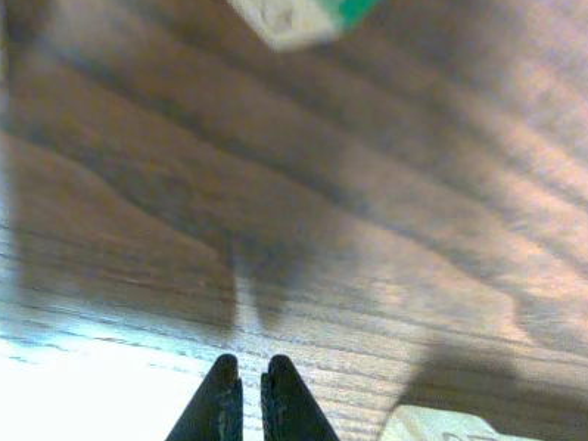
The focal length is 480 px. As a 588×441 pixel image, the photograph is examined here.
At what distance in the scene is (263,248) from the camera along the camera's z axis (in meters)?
0.102

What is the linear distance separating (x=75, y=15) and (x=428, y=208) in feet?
0.272

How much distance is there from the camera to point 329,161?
0.333 feet

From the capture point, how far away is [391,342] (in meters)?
0.121

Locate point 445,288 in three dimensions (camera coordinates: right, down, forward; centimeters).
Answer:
(3.7, 1.7, 12.2)

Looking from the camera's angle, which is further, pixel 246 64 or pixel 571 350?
pixel 571 350

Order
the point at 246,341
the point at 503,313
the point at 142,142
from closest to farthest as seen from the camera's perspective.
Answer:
the point at 142,142
the point at 246,341
the point at 503,313

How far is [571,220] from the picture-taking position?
0.129 m

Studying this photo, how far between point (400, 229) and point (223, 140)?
4.6 centimetres

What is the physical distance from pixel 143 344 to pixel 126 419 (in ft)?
0.062

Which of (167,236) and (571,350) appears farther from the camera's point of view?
(571,350)

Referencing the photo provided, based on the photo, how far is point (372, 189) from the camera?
10.7 cm

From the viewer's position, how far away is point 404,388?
0.417 feet

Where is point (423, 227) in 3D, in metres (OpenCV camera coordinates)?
(0.030, 0.002, 0.114)

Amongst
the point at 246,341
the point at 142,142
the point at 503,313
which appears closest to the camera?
the point at 142,142

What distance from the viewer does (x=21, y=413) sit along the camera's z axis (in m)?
0.095

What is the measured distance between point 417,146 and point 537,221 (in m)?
0.041

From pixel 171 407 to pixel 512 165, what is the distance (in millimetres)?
97

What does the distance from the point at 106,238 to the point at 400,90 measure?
6.7 centimetres

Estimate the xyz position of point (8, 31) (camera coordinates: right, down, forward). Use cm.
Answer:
(-4.8, -3.2, 7.5)

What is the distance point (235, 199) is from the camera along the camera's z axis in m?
0.097

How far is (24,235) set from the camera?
8.5 cm
